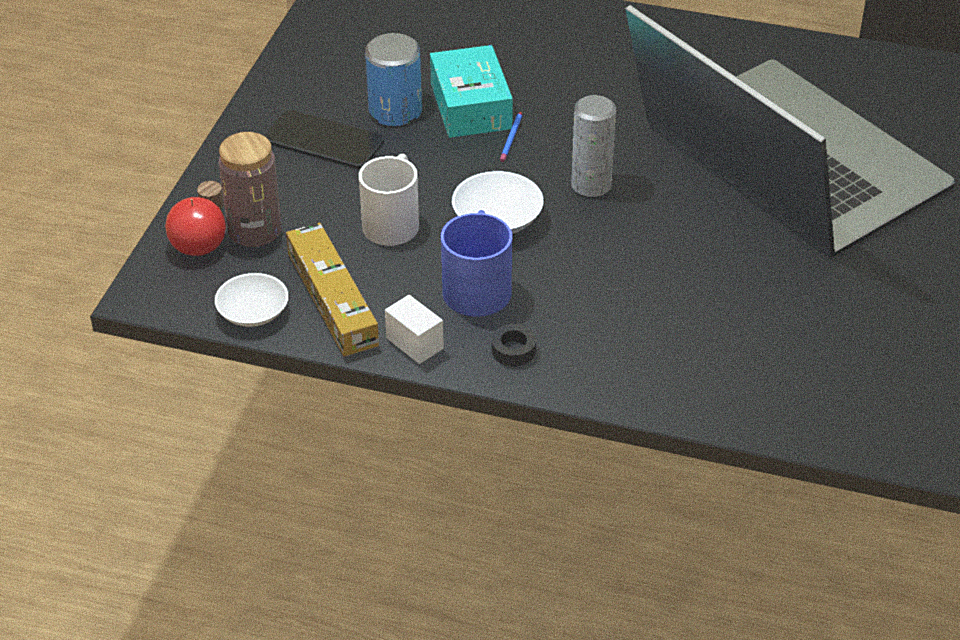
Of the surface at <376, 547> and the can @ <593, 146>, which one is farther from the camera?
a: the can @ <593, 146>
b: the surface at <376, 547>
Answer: b
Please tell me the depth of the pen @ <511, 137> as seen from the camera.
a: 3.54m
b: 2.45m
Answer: b
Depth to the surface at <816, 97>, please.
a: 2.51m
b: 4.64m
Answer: a
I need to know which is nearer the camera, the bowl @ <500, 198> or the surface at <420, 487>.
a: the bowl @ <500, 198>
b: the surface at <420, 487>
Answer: a
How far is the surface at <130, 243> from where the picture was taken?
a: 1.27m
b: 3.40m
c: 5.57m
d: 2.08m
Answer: b
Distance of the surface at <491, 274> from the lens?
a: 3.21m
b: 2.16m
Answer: b
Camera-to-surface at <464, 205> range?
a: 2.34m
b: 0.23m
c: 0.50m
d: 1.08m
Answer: a
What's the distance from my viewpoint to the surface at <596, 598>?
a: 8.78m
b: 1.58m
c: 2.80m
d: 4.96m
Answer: c
